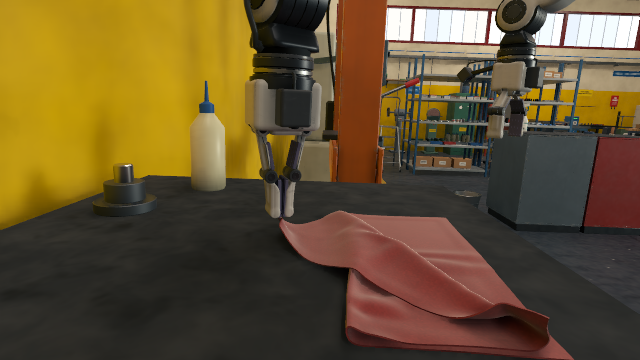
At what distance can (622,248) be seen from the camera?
2.955m

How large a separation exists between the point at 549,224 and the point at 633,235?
78.3cm

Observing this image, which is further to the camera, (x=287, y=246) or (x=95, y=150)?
(x=95, y=150)

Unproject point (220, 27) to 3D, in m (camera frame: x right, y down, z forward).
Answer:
(-0.367, -0.563, 1.326)

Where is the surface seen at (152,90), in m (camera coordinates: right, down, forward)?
(-0.384, -0.205, 0.824)

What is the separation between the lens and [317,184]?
28.40 inches

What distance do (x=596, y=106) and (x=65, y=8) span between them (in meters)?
12.036

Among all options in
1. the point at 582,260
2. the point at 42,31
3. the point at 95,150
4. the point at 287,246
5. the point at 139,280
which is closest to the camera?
the point at 139,280

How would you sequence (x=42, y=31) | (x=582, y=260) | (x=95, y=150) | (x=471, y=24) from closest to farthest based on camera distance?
(x=42, y=31) < (x=95, y=150) < (x=582, y=260) < (x=471, y=24)

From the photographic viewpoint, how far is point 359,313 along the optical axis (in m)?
0.251

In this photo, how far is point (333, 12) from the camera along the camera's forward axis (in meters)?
9.229

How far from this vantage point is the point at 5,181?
0.451m

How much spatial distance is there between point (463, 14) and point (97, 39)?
10.386 metres

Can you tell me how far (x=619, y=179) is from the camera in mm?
3200

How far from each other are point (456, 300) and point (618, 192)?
12.830ft

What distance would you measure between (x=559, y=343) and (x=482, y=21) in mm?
10780

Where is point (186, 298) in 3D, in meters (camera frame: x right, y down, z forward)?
(-0.104, 0.093, 0.281)

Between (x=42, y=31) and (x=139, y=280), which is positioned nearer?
(x=139, y=280)

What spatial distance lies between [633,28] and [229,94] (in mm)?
12052

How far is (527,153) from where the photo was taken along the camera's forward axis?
3168 mm

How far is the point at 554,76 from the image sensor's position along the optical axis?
19.483 ft

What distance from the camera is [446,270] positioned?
1.122 ft
